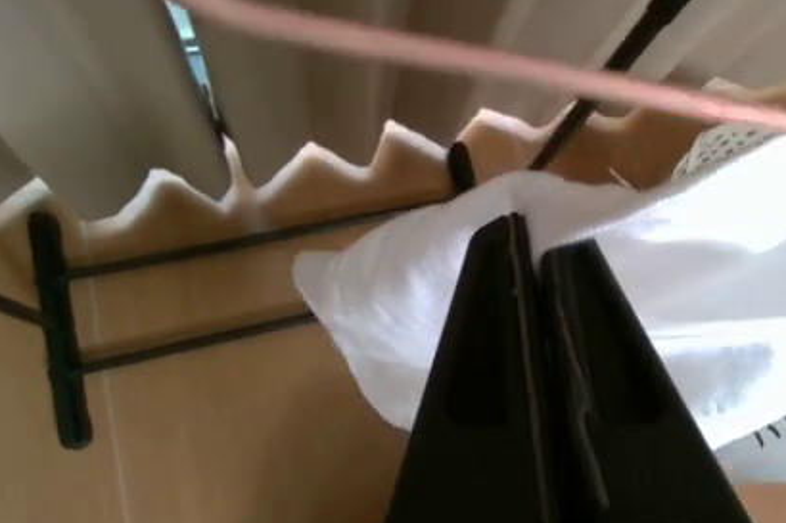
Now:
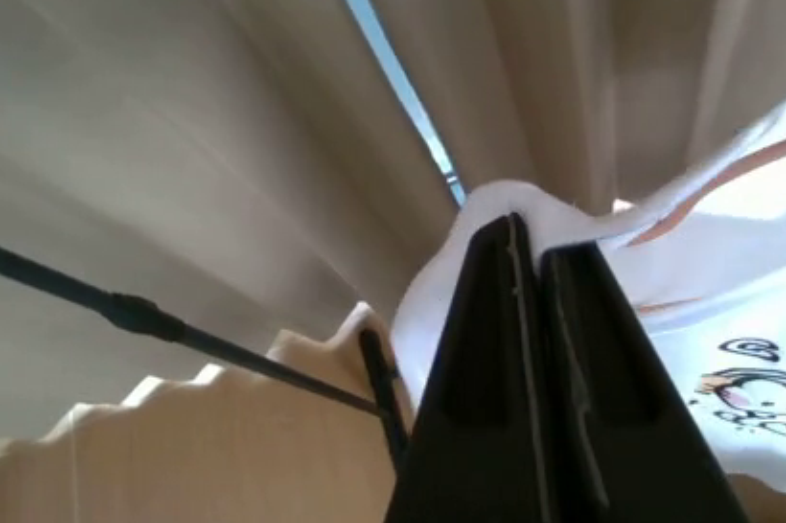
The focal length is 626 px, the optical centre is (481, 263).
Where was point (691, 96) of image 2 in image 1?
[494, 18]
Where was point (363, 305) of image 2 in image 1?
[39, 182]
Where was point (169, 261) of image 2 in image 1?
out of view
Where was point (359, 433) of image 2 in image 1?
[9, 347]
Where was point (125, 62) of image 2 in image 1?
out of view
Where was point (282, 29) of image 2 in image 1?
out of view
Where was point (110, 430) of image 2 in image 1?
out of view
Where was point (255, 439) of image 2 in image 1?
out of view
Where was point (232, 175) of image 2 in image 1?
out of view
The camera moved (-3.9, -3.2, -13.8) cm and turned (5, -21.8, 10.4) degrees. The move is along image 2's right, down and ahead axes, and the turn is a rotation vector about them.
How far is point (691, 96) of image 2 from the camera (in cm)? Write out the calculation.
In image 1: (494, 18)
Lens distortion: small
Corrected for the turn = (494, 18) rotated by (-5, 21.8, -10.4) degrees = (697, 44)
Shift in y = 44 - 96 = -52 px
Pixels from centre = 44 - 263 = -219 px
Depth = (focal length * move down - pixels from centre * move ahead) / shift = (626 * (-3.2) - (-219) * (-13.8)) / (-52) = (-2003.2 - 3022.2) / (-52) = -5025.4 / (-52) = 96.6 cm
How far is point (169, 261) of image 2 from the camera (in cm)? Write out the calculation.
In image 1: out of view, so can't triangulate
Depth by eye ≈ 88.1 cm
